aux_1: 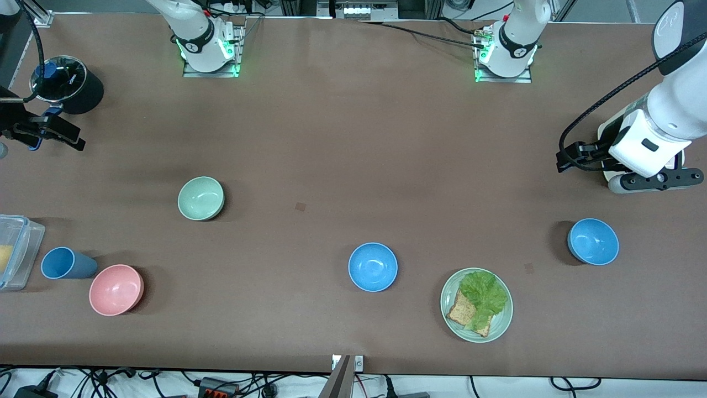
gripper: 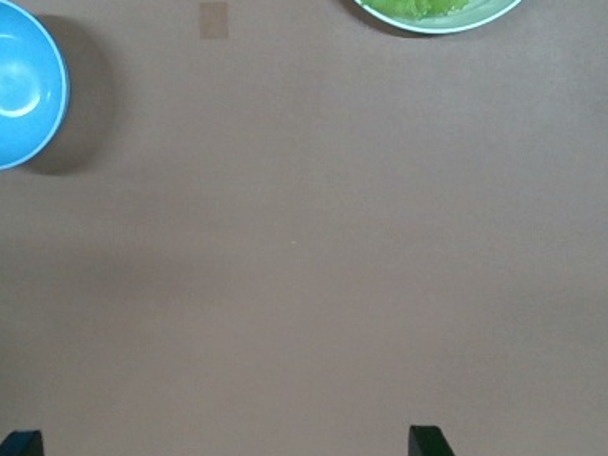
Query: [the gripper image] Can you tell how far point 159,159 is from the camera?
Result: 52.5 cm.
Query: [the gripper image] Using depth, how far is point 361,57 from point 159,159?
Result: 19.2 cm.
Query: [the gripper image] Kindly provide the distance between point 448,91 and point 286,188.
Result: 16.0 cm.
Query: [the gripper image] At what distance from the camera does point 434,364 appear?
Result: 57.7 cm.
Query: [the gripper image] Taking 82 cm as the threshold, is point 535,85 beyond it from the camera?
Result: No.
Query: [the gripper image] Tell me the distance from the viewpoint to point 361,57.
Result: 51.4 cm.
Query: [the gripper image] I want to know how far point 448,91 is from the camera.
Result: 52.4 cm.
